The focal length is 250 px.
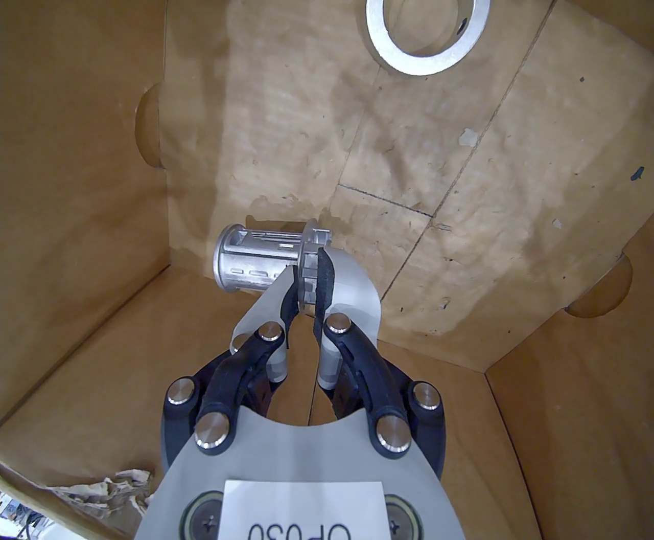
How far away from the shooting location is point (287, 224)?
59.5 cm

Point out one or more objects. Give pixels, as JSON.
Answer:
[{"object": "ribbed metal cylinder", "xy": [249, 262]}, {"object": "metal ring", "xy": [423, 63]}]

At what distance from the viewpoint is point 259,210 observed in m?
0.587
